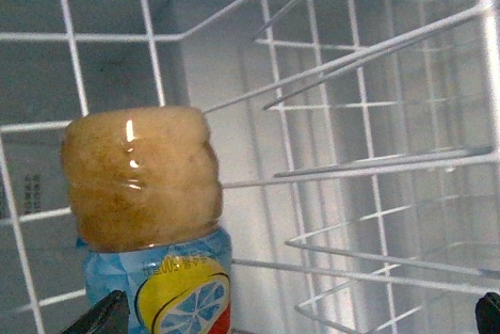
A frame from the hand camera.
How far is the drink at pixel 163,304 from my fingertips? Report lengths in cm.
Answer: 6.4
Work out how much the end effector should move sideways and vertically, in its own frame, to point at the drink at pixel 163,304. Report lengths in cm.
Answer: 4.3 to the left, then 3.1 down
